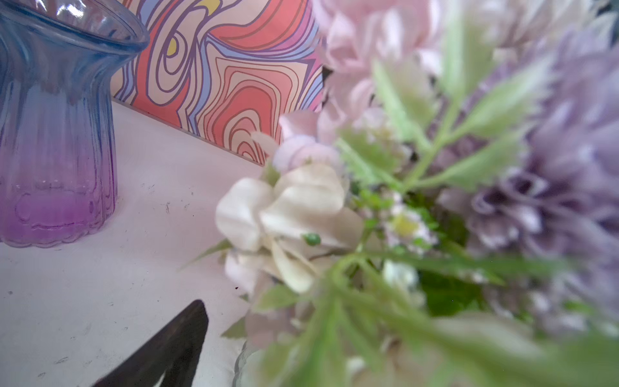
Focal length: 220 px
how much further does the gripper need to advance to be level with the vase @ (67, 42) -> 92 mm
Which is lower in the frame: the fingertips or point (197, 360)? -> point (197, 360)
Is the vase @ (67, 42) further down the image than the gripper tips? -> no
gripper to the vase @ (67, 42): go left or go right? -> left
